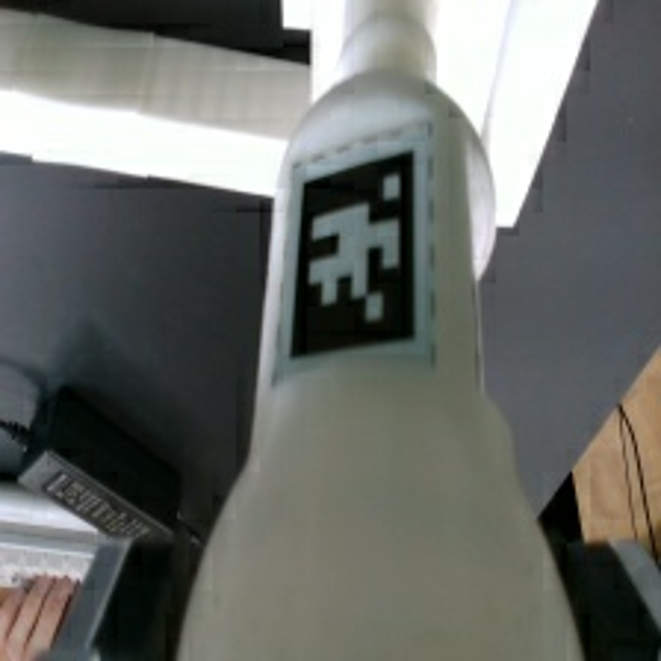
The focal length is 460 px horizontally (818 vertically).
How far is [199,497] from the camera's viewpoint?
0.448 metres

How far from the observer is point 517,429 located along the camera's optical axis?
377 millimetres

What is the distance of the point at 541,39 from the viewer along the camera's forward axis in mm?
174

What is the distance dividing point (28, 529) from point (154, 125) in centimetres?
33.2

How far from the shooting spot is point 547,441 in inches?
15.08

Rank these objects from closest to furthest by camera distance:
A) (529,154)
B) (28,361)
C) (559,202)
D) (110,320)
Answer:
(529,154), (559,202), (110,320), (28,361)

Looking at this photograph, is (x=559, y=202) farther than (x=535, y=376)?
No

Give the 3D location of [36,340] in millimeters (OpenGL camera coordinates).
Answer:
(-210, -6, -330)

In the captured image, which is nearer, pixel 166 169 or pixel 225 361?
pixel 166 169

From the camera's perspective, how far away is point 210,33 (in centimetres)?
21.3

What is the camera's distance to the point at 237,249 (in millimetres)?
281

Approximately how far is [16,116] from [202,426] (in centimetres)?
20.9

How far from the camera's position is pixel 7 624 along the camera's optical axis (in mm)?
432

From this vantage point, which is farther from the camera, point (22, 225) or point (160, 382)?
point (160, 382)

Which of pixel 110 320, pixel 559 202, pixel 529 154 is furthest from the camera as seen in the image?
pixel 110 320

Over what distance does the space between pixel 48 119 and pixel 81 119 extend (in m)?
0.014

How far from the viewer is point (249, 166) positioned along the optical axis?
209 millimetres

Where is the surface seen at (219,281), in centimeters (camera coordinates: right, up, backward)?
(-7.3, 1.5, -29.5)

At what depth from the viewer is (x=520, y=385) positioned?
0.345 m

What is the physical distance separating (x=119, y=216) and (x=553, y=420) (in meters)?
0.320

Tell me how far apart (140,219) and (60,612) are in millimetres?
272

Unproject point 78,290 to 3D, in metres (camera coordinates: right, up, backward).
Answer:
(-0.166, 0.013, -0.302)

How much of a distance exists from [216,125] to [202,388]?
0.585 ft
